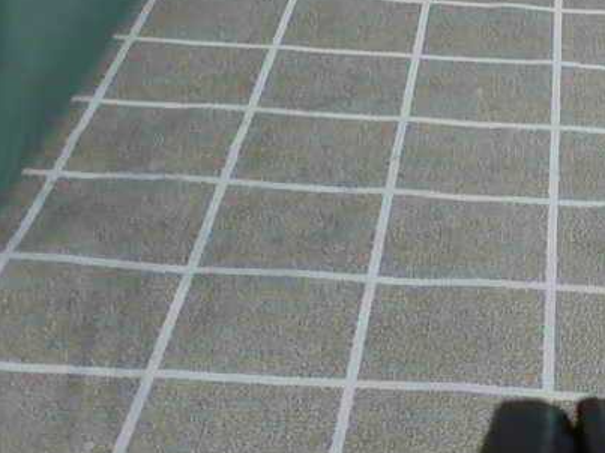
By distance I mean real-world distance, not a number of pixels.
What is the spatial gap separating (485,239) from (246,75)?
11.4 cm

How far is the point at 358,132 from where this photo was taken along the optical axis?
42.0 cm

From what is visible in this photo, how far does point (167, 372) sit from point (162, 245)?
50 millimetres

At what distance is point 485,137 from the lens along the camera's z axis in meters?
0.416

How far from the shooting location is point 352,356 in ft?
1.121

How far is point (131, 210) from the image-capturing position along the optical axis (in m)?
0.393

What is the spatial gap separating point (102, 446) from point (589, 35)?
0.232 metres

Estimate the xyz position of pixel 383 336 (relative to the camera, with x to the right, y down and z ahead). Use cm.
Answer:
(2.0, 2.8, 34.6)

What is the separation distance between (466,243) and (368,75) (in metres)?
0.095

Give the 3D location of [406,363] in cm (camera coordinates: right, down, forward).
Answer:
(2.5, 3.4, 33.8)

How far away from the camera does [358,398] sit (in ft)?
1.083

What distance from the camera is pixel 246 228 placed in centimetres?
38.5

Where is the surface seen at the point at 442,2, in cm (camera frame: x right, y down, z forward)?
(5.0, -8.1, 48.8)

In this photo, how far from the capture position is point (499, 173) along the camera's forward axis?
15.78 inches

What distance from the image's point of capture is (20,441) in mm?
326

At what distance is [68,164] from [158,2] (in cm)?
10.1

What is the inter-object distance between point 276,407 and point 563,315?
0.077 m

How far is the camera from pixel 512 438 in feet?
0.344
